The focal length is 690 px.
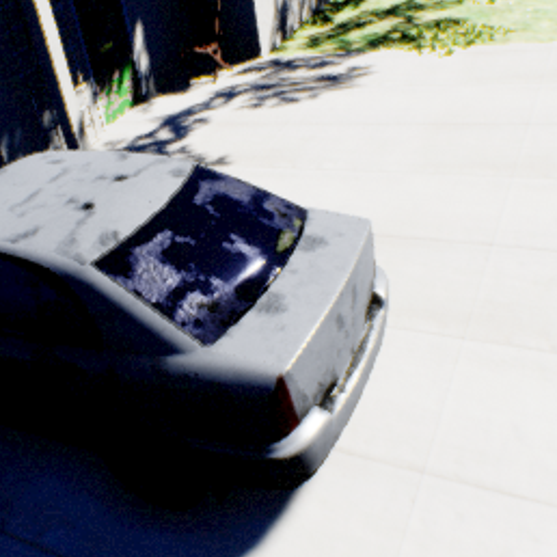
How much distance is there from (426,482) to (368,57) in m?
8.00

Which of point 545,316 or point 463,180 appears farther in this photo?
point 463,180

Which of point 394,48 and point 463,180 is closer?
point 463,180

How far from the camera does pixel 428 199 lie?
687cm

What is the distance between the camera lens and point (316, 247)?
4.22 metres

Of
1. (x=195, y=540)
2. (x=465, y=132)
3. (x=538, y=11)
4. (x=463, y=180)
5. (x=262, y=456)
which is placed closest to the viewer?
(x=262, y=456)

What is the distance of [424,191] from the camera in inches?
276

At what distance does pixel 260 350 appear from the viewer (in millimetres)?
3530

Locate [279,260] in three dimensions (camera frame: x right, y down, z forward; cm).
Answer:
(-1, -12, 410)

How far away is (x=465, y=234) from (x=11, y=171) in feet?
12.6

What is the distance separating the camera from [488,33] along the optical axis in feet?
35.4

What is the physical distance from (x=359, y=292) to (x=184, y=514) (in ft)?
5.51

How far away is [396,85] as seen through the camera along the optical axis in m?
9.55

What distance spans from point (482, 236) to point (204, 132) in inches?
170

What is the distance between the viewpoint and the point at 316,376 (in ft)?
12.2

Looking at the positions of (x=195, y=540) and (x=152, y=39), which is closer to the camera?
(x=195, y=540)

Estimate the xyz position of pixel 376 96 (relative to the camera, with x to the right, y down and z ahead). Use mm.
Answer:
(1249, -2442, 9328)

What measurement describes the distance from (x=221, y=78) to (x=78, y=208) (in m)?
7.46

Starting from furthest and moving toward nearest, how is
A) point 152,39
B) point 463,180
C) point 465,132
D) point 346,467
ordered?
point 152,39 > point 465,132 > point 463,180 > point 346,467

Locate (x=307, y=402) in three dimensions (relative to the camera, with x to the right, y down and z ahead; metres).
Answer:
(0.13, 0.64, 3.69)

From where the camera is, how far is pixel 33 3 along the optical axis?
6604mm

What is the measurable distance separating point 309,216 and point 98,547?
239cm

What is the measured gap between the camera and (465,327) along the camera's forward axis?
527 cm
